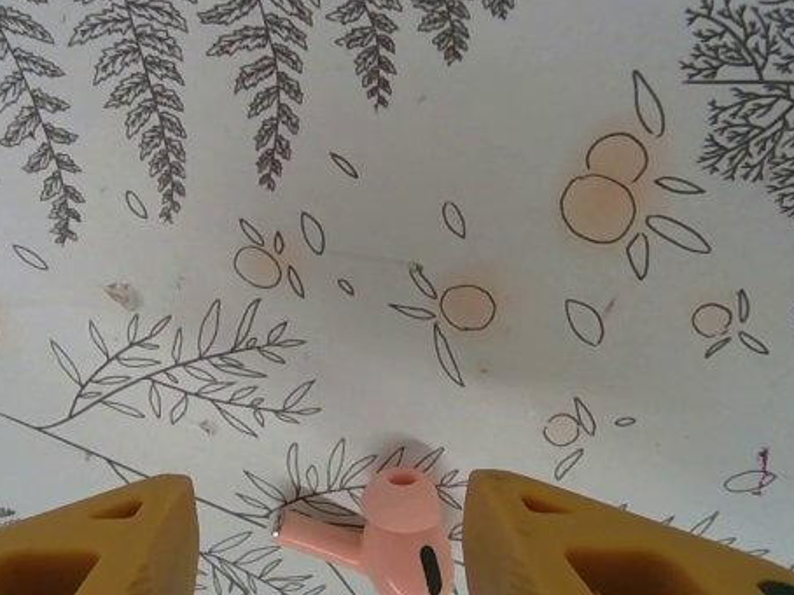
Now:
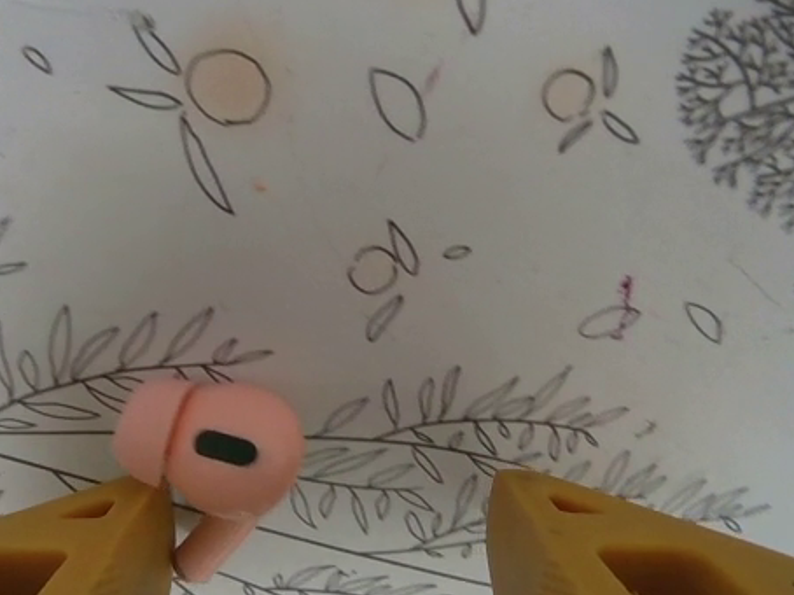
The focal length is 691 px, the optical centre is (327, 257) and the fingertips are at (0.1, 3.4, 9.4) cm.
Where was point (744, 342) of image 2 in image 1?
out of view
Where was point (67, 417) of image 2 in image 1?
[333, 512]
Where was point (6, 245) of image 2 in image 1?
[309, 396]
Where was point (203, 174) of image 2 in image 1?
[446, 359]
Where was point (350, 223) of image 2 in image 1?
[546, 397]
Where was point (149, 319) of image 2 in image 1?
[399, 451]
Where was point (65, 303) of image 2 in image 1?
[343, 436]
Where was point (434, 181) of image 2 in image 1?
[609, 372]
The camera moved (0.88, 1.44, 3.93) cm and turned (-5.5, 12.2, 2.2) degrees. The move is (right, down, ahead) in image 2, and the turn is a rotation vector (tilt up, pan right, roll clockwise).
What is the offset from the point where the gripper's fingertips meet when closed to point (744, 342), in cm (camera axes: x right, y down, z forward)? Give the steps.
Match in image 1: out of view, so can't triangulate
Depth ≈ 8.7 cm
Right of the camera = (x - centre x) · depth / focal length = (744 - 327) · 8.7 / 691 = 5.3 cm
Down from the camera = (y - centre y) · depth / focal length = (342 - 257) · 8.7 / 691 = 1.1 cm
From the fingertips = (right, down, depth) - fingertips = (5.3, 1.1, 8.7) - (0.1, 3.4, 9.4) = (5.2, -2.3, -0.7) cm
Between the fingers? no
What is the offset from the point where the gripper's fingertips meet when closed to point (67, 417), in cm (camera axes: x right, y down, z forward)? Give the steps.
Match in image 1: (333, 512)
Lens distortion: small
Corrected for the turn = (333, 512) rotated by (5.5, -12.2, -2.2) degrees = (194, 445)
Parallax in x = 194 - 67 = 127 px
Pixels from centre = 194 - 327 = -133 px
Depth = (focal length · move right - pixels from centre · move ahead) / parallax = (691 · 0.88 - (-133) · 3.93) / 127 = (608.08 - (-522.69)) / 127 = 1130.77 / 127 = 8.9 cm
Right of the camera = (x - centre x) · depth / focal length = (67 - 327) · 8.9 / 691 = -3.3 cm
Down from the camera = (y - centre y) · depth / focal length = (417 - 257) · 8.9 / 691 = 2.1 cm
From the fingertips = (right, down, depth) - fingertips = (-3.3, 2.1, 8.9) - (0.1, 3.4, 9.4) = (-3.4, -1.3, -0.5) cm
Between the fingers? maybe
